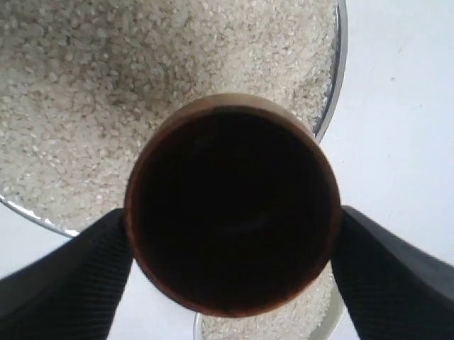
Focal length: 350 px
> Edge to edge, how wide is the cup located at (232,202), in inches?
~2.7 inches
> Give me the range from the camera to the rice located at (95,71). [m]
~0.176 metres
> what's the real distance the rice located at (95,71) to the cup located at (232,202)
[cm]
~9.5 centimetres
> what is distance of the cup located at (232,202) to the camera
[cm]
~16.5 centimetres
